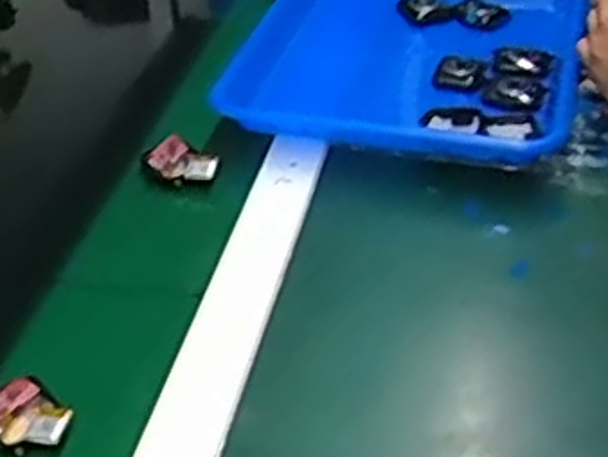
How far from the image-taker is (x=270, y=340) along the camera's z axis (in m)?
0.597

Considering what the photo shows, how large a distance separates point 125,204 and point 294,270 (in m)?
0.151

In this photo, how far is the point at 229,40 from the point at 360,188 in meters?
0.277

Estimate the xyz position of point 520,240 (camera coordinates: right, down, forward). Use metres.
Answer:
(0.134, 0.007, 0.661)

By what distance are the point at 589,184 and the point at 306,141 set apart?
0.196m

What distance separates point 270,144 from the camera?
0.748 meters

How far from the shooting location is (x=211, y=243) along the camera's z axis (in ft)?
2.250

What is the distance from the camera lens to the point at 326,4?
93.4 cm

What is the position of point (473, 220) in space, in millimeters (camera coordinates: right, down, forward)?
(110, -5, 693)

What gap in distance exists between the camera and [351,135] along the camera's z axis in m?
0.734

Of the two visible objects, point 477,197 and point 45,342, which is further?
point 477,197

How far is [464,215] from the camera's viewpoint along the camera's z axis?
2.293 feet

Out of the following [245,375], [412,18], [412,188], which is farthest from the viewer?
[412,18]

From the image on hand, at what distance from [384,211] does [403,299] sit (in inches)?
3.78

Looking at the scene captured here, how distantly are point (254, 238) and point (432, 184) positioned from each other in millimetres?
134

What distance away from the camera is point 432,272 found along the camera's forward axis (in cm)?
63.6

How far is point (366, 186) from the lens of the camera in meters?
0.725

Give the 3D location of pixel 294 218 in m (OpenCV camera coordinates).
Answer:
(-0.006, -0.006, 0.681)

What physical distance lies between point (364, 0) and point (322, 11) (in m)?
0.037

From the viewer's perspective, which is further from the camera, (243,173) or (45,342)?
(243,173)

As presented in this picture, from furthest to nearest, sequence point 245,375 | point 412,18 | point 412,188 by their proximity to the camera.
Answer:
point 412,18
point 412,188
point 245,375

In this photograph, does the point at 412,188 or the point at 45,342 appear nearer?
the point at 45,342

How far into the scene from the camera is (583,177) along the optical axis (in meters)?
0.726
